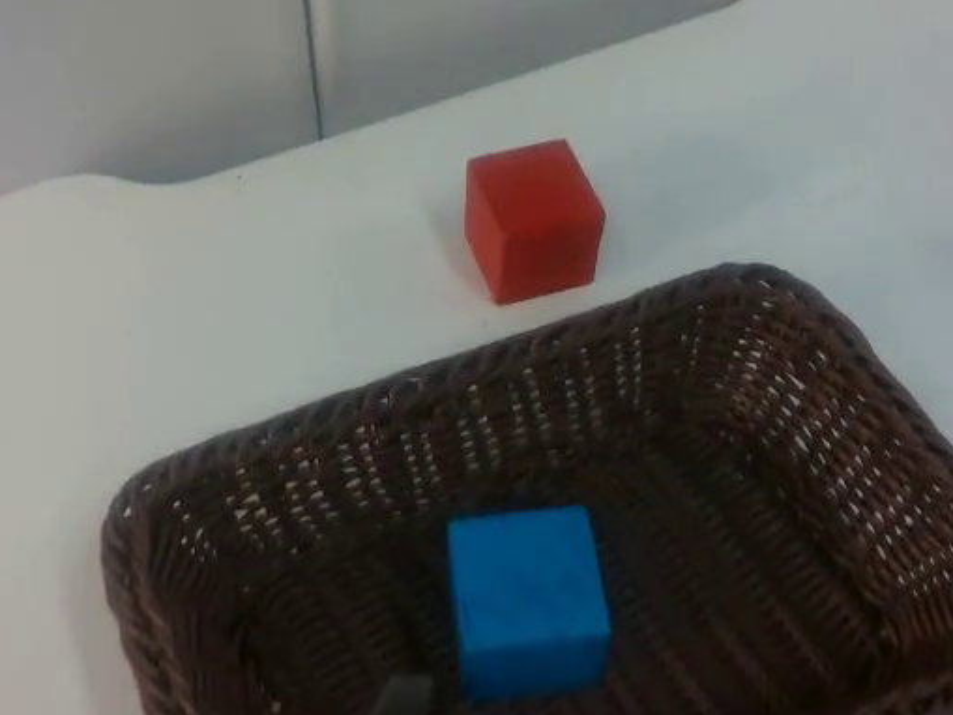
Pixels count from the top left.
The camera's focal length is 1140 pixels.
Question: If someone slid the blue cube located at (527, 588) over to the red cube located at (536, 214), would it travel up or down in the frame?
Answer: up

Question: The blue cube located at (527, 588) narrower than 2cm? True or false?
Answer: false

